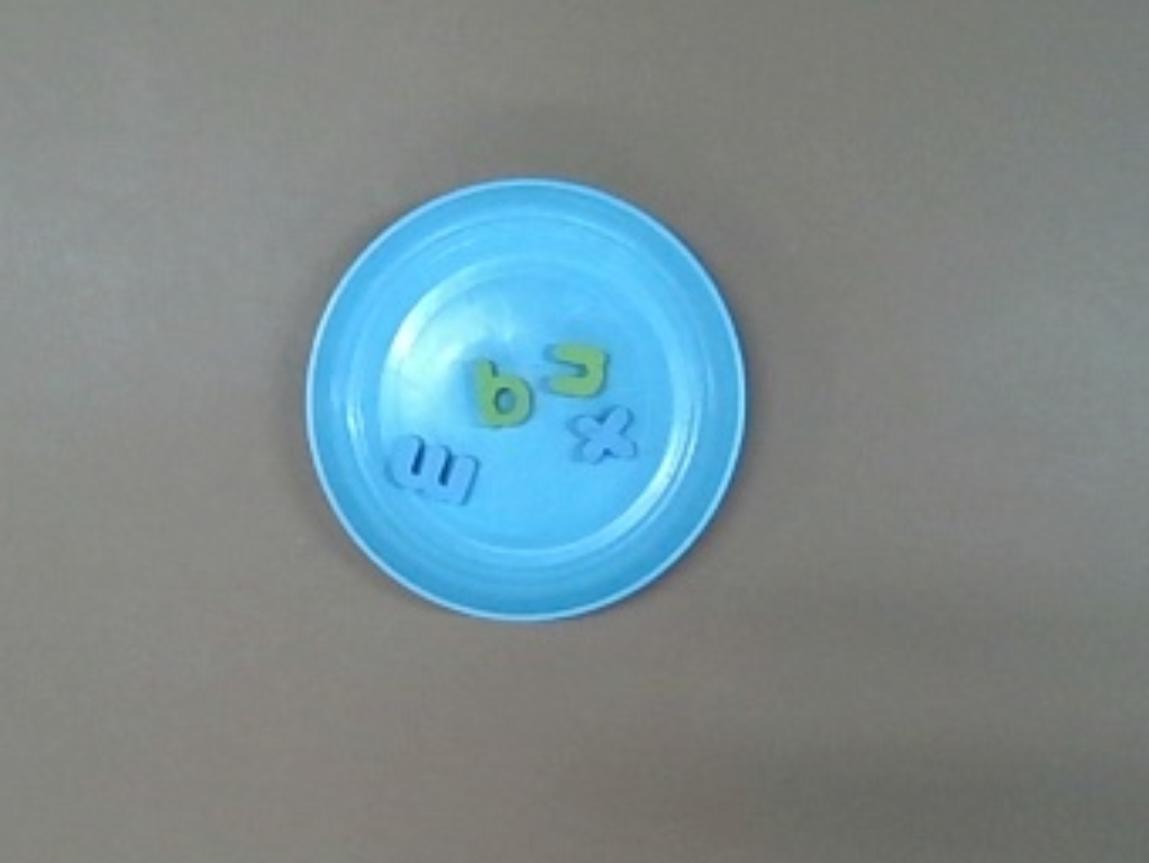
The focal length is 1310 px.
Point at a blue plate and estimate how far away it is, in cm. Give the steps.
Location: (530, 359)
Opposite edges: (525, 180), (525, 618)
Size in pixels = 618 - 180 = 438 px
Real size: about 19.9 cm
Distance from the camera = focal length * real size / size in pixels = 1310 * 19.9 / 438 = 59.5 cm
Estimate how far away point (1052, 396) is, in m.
0.600
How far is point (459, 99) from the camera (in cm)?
60.1
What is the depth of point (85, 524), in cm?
63.9
